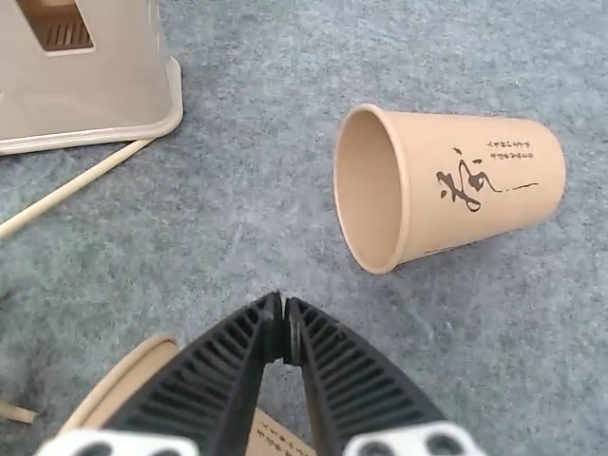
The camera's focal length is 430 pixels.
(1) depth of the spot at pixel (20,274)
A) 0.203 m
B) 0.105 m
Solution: A
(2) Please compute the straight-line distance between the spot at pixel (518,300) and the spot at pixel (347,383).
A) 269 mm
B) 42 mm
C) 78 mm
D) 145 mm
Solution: D
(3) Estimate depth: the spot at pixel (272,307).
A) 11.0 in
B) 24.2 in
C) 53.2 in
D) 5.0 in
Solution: D
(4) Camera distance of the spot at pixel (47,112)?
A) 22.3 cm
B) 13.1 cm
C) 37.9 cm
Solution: A
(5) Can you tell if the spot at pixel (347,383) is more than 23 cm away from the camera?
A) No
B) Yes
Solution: A
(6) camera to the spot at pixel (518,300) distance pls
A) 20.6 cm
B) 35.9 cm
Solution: A
